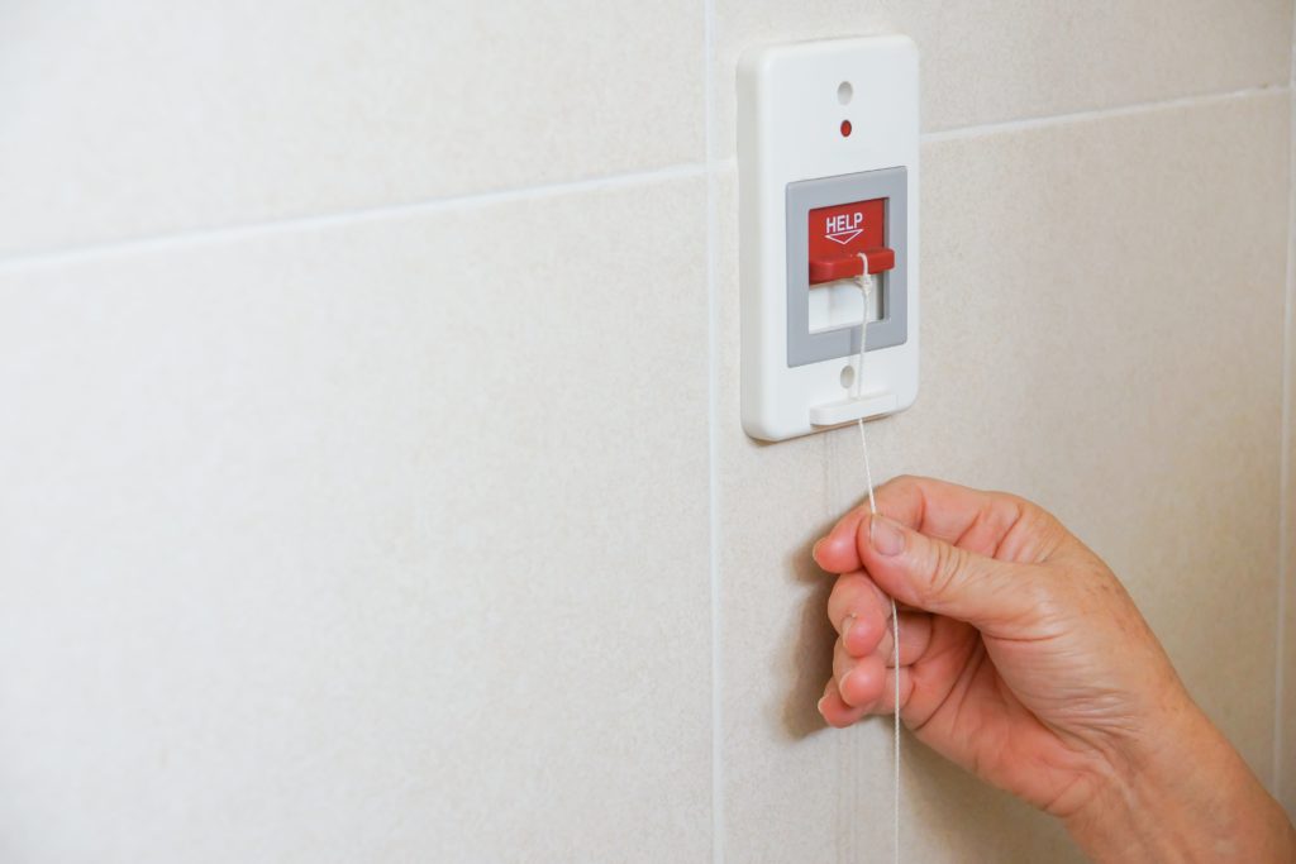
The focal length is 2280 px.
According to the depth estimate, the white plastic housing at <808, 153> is 67.1 centimetres from the camera.
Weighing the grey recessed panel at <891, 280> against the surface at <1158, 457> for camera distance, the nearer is the grey recessed panel at <891, 280>.
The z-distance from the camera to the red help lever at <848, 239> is 68.8 centimetres.
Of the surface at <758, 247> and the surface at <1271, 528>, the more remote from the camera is the surface at <1271, 528>.
